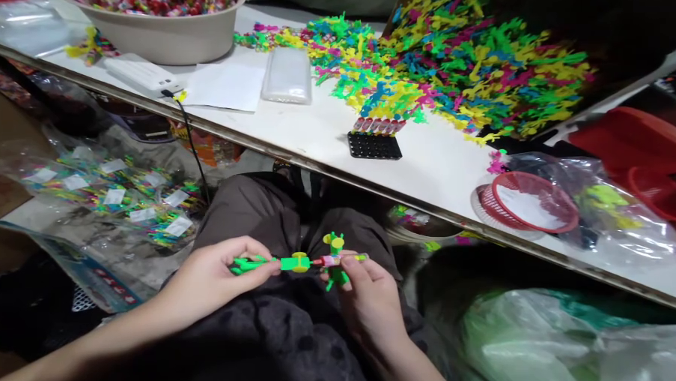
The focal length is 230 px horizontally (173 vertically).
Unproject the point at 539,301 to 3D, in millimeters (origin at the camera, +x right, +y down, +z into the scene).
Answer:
(412, 308, 555)

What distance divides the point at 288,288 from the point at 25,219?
3.568 ft

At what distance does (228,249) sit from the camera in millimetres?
193

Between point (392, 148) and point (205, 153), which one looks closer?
point (392, 148)

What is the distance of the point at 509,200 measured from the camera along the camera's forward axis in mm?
466

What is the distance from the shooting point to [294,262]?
0.220 metres

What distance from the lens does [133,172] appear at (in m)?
0.709

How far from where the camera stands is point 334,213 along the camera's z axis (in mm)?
488

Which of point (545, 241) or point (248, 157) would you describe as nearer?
point (545, 241)

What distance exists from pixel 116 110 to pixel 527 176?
1.236 metres

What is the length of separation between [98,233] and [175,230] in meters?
0.380

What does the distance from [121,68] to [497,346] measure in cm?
96.9

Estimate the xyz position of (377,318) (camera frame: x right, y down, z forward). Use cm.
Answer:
(3.5, 15.6, 21.8)

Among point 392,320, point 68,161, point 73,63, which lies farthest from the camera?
point 68,161

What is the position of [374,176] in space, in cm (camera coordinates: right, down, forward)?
(6.0, -3.3, 43.2)

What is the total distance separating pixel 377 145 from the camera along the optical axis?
1.545 feet

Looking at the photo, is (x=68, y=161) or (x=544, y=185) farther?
(x=68, y=161)

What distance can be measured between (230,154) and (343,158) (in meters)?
0.712

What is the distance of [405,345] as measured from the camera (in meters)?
0.224

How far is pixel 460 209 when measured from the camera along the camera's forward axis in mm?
445

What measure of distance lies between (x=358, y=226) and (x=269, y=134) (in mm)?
286

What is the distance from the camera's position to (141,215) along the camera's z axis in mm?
643

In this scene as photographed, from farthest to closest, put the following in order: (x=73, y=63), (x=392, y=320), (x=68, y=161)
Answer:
(x=68, y=161) → (x=73, y=63) → (x=392, y=320)
